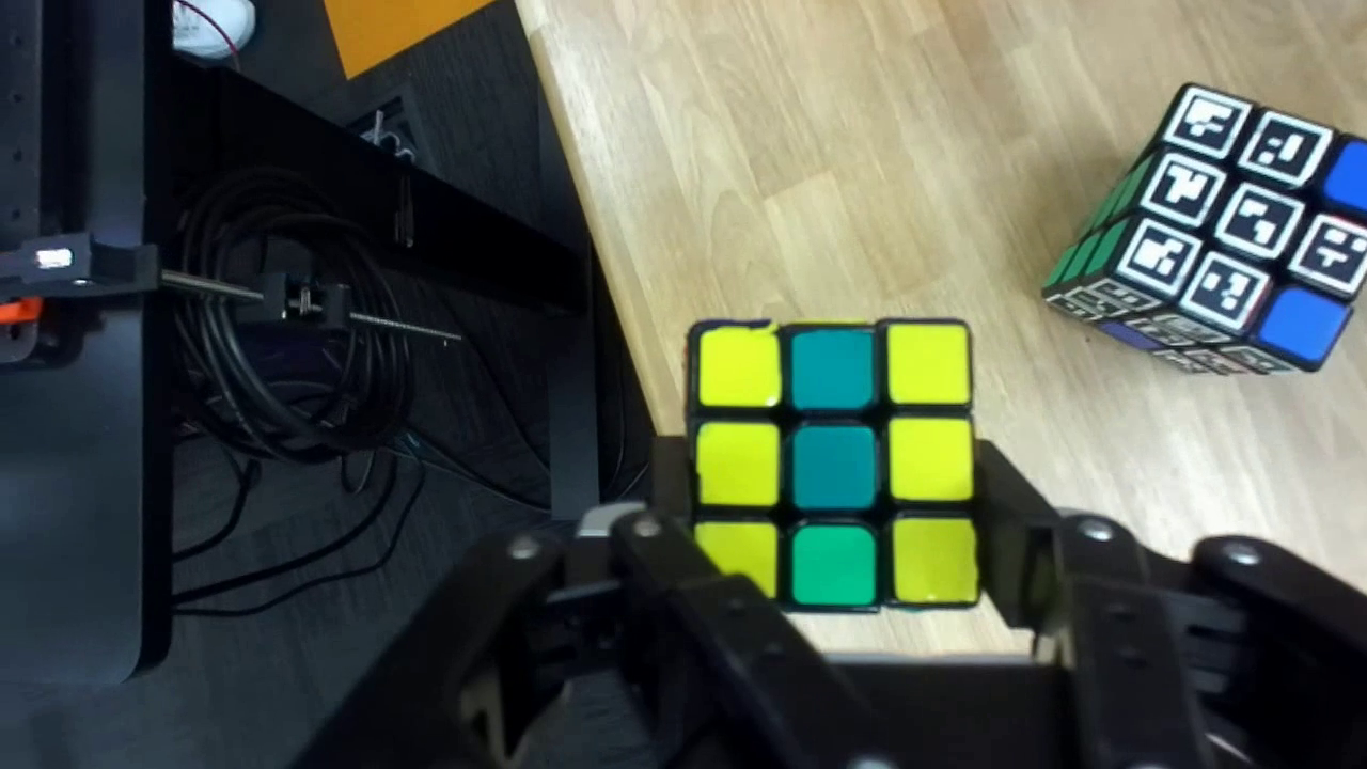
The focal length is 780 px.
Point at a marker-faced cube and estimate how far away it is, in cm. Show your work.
Position in the image: (1229, 225)
Opposite edges: (1168, 360), (1287, 113)
Size in the image = sqrt((1287 - 1168)^2 + (360 - 113)^2) = 274 px
Real size ≈ 7.0 cm
Distance = focal length * real size / size in the image = 780 * 7.0 / 274 = 19.9 cm
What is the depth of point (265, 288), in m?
0.356
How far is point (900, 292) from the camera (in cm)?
26.7
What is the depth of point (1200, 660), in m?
0.114
